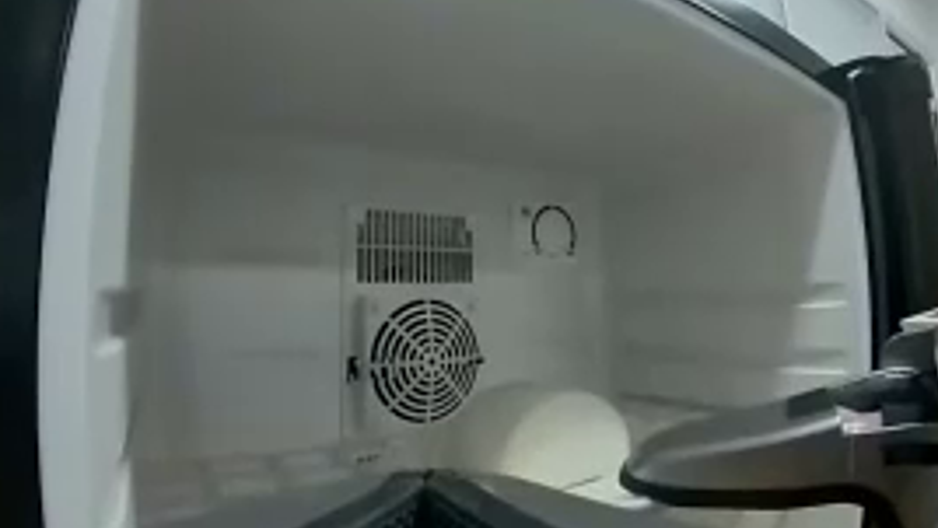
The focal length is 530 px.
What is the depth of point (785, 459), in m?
0.131
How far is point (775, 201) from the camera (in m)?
0.291
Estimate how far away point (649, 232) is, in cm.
37.7
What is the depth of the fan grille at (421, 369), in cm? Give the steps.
Actual size ≈ 8.0 cm
Edge pixels: (404, 421), (444, 301)
Size in pixels = √((444 − 404)² + (421 − 301)²) = 126 px
Distance = focal length × actual size ÷ size in pixels = 530 × 8.0 ÷ 126 = 33.7 cm
